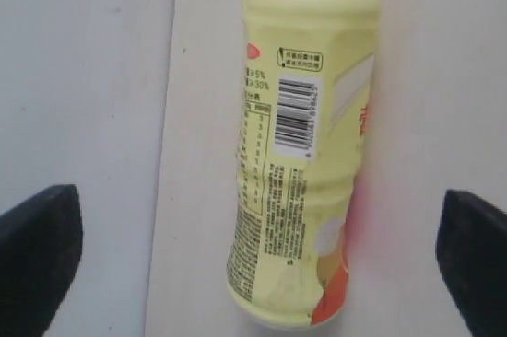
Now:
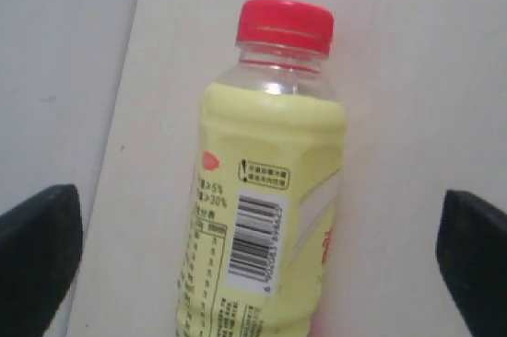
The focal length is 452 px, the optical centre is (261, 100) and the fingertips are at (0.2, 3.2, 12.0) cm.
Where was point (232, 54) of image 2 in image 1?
out of view
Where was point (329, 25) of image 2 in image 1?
out of view
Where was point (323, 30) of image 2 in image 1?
out of view
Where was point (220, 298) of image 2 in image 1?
[269, 164]
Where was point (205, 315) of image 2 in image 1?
[258, 177]
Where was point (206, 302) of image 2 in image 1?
[257, 167]
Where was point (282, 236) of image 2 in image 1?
[318, 111]
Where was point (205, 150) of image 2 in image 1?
[248, 42]
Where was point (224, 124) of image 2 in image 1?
[262, 17]
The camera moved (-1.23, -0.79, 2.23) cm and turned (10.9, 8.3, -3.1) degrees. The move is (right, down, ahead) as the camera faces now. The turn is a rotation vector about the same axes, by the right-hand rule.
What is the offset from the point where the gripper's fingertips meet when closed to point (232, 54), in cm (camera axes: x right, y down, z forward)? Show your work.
Same point in image 1: out of view, so can't triangulate
Estimated depth: about 24.5 cm
Right of the camera = (x - centre x) * depth / focal length = (232 - 261) * 24.5 / 452 = -1.6 cm
Down from the camera = (y - centre y) * depth / focal length = (54 - 100) * 24.5 / 452 = -2.5 cm
Offset = (right, down, depth) - fingertips = (-1.6, -2.5, 24.5) - (0.2, 3.2, 12.0) = (-1.8, -5.7, 12.5) cm
Between the fingers? no
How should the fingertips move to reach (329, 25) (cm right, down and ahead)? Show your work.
Same point in image 1: out of view, so can't triangulate
Estimated depth: about 18.1 cm
Right of the camera = (x - centre x) * depth / focal length = (329 - 261) * 18.1 / 452 = 2.7 cm
Down from the camera = (y - centre y) * depth / focal length = (25 - 100) * 18.1 / 452 = -3.0 cm
Offset = (right, down, depth) - fingertips = (2.7, -3.0, 18.1) - (0.2, 3.2, 12.0) = (2.5, -6.2, 6.1) cm
Between the fingers? no
